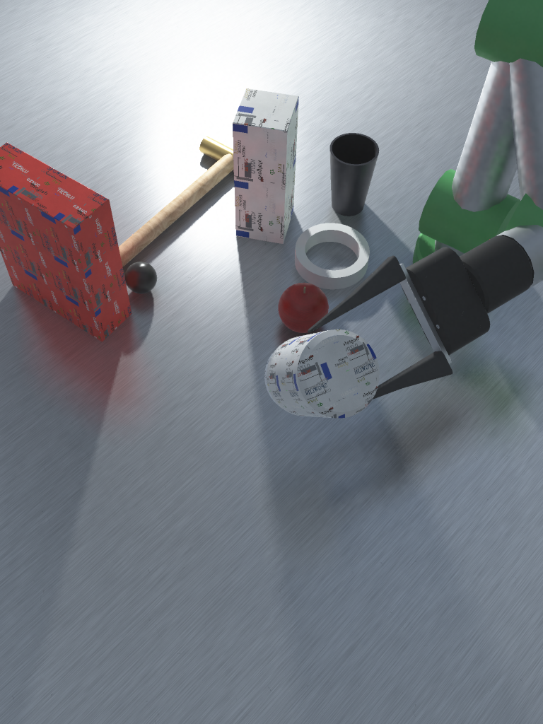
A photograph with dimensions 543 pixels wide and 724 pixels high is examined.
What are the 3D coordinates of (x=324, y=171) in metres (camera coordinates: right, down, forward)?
(0.081, -0.292, 1.263)

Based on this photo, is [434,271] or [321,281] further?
[321,281]

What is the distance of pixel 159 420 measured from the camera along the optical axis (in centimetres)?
100.1

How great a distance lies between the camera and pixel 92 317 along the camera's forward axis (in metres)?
1.033

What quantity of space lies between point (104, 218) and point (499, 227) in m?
0.478

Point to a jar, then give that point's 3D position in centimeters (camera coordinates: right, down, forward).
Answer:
[323, 375], at (5.0, 1.3, 79.0)

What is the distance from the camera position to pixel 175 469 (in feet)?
3.158

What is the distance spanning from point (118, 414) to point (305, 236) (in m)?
0.365

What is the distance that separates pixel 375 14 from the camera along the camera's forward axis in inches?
59.42

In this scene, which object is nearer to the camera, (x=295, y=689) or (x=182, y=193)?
(x=295, y=689)

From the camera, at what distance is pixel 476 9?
152.3 centimetres

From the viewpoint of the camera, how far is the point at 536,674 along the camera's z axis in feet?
2.736

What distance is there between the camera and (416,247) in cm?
113.0

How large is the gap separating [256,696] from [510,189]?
0.821 m

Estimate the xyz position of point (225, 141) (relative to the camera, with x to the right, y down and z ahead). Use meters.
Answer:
(-0.072, -0.349, 1.300)

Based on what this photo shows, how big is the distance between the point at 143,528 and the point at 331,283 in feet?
1.369

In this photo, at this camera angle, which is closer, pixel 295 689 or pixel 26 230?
pixel 295 689

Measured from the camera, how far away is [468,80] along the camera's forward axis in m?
1.399
